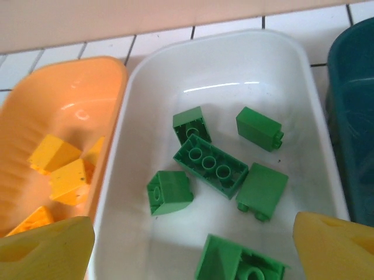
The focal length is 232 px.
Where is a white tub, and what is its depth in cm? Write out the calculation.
Pixel: (304, 65)
Edge pixels: (109, 154), (333, 154)
Apparent size = 333 − 109 = 224 px
Physical size ≈ 16.3 cm
Distance = focal length × physical size / apparent size = 232 × 16.3 / 224 = 16.9 cm
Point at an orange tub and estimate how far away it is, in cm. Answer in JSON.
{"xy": [71, 77], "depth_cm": 28.8}
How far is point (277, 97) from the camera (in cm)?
24.0
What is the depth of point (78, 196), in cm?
23.7
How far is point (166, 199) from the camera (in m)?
0.197
